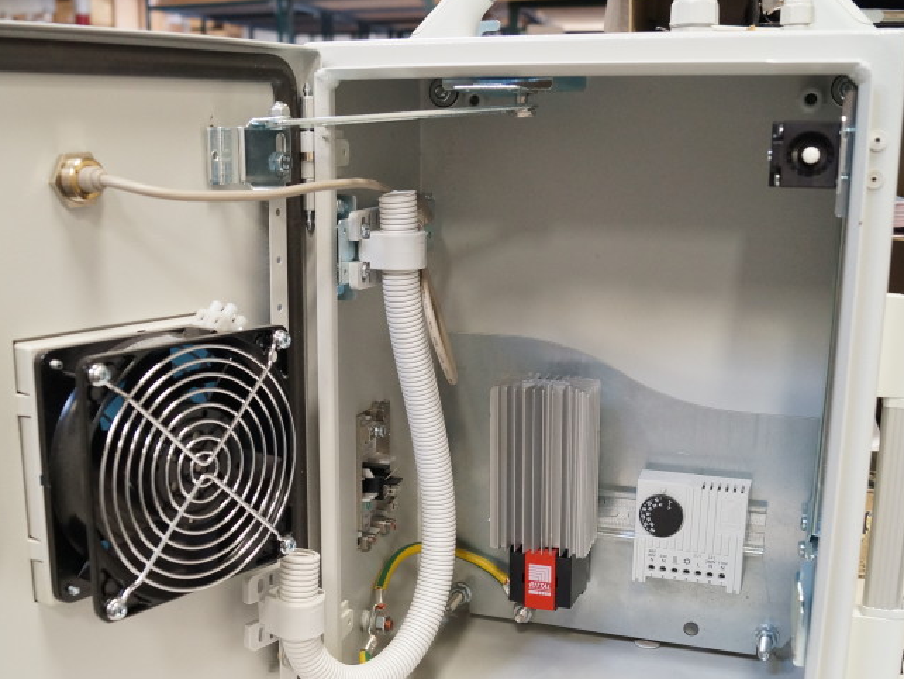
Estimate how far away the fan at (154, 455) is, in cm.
51.0
